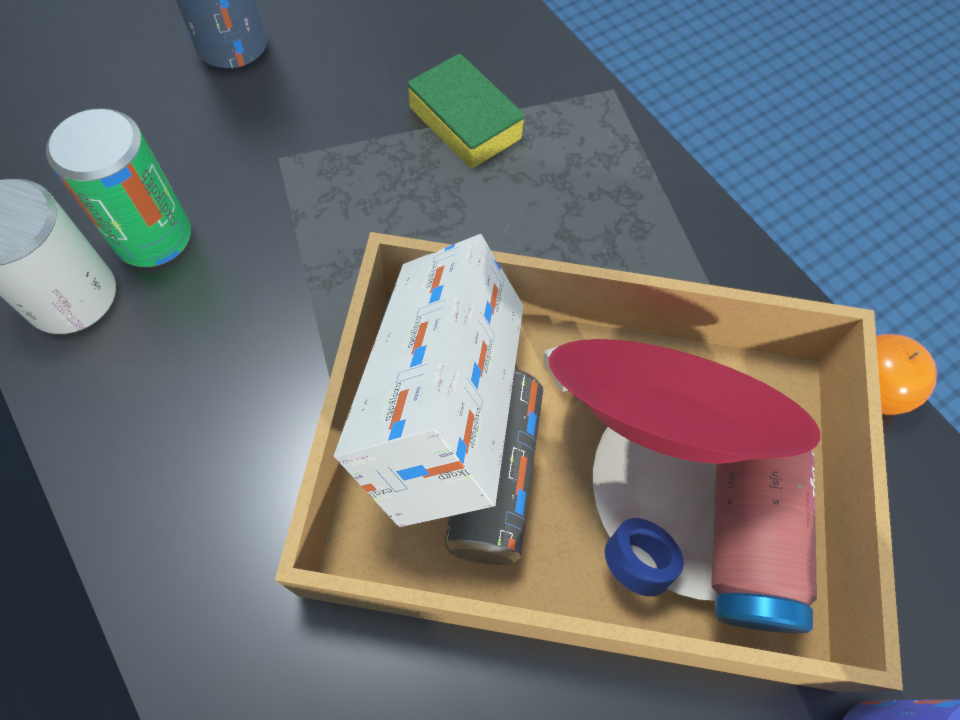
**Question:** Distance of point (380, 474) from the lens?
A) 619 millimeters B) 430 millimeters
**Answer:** B

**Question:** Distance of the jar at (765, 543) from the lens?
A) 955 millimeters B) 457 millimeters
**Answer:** B

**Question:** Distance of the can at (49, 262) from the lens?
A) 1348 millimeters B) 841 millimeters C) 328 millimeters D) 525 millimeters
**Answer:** D

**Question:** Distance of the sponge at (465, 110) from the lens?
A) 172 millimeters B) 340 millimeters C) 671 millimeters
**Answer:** C

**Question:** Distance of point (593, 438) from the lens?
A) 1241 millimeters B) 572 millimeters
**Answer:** B

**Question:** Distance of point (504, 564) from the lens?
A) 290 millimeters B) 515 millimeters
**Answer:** B

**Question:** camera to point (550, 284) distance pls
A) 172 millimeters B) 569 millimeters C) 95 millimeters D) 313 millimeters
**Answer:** B

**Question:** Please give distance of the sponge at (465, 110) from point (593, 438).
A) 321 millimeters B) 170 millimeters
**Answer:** A

